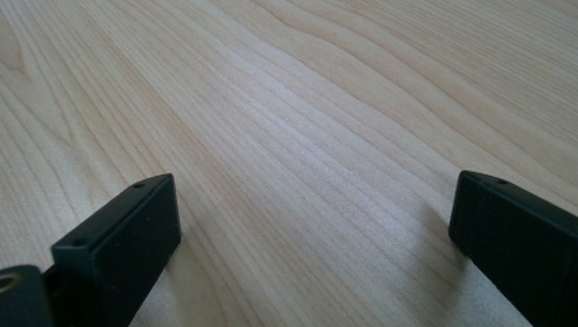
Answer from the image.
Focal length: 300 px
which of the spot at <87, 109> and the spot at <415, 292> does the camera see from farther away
The spot at <87, 109>
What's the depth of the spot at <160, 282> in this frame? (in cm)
9.1 cm
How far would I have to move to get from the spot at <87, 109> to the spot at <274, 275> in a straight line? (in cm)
10.1 cm
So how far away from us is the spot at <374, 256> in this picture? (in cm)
9.5 cm
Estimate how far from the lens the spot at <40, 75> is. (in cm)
12.9 cm
